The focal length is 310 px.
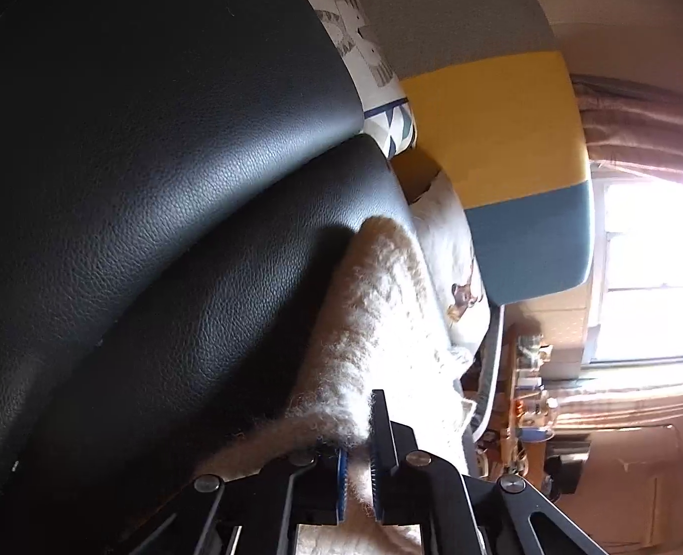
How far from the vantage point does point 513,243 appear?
2.554ft

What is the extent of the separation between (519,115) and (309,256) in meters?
0.721

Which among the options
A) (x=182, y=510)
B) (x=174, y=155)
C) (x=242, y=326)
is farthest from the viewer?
(x=242, y=326)

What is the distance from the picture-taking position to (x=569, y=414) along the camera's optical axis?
117.9cm

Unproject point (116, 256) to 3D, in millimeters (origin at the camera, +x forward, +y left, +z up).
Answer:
(87, 79, 10)

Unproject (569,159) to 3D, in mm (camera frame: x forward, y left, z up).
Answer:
(599, -585, 332)

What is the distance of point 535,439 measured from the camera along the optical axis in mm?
1541

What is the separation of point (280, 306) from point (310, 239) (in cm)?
4.4

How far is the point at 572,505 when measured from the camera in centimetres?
159.3

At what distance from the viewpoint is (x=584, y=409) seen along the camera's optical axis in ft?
3.706

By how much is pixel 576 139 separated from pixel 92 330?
0.935 meters

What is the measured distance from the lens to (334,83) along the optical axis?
0.670 feet

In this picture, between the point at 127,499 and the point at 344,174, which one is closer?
the point at 127,499

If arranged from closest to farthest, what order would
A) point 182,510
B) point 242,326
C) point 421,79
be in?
point 182,510, point 242,326, point 421,79

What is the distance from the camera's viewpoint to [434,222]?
0.630m

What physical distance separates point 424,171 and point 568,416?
1482 millimetres

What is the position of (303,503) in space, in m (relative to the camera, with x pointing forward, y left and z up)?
(0.061, 0.010, -0.056)

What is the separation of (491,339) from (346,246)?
82.5cm

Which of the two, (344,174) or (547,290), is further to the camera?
(547,290)

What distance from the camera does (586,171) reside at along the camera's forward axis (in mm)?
614

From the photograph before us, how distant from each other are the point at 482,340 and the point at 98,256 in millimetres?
959

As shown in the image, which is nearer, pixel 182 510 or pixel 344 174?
pixel 182 510

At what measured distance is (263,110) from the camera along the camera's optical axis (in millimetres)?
146
